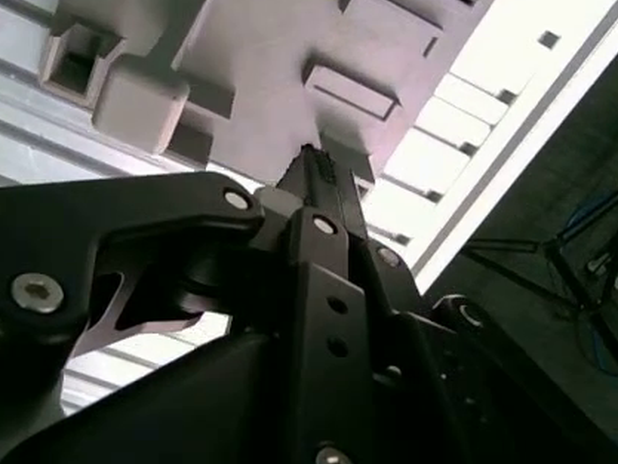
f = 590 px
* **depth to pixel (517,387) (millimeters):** 109
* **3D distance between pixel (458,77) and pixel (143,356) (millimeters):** 323
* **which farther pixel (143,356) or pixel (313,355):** pixel (143,356)
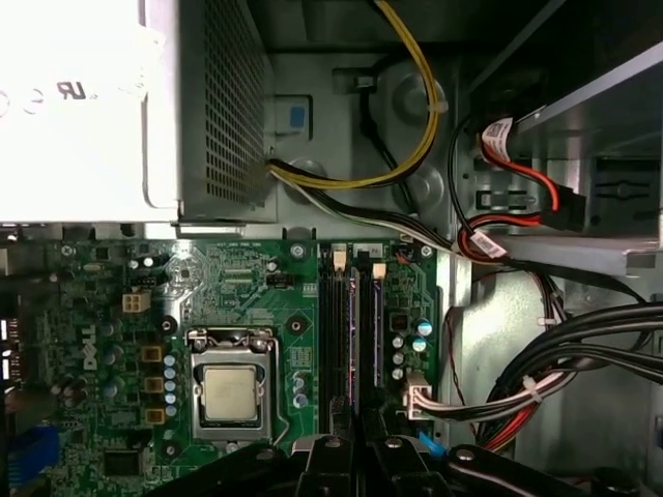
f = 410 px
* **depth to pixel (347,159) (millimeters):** 240
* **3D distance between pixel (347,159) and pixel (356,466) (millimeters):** 176
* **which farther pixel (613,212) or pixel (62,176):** pixel (613,212)
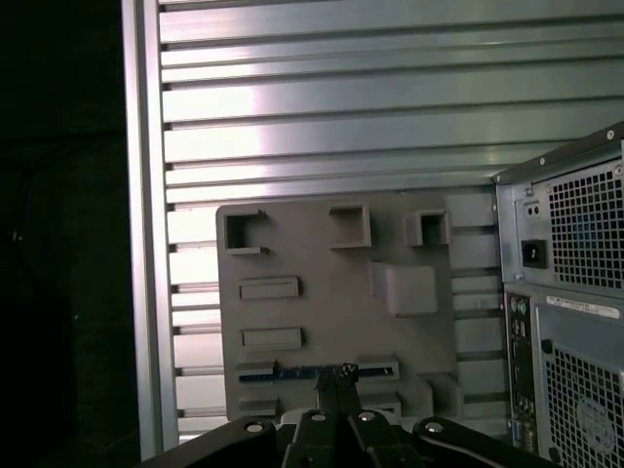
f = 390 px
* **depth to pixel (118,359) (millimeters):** 1186
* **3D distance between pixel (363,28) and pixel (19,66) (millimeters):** 1355
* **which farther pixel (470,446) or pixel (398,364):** pixel (398,364)
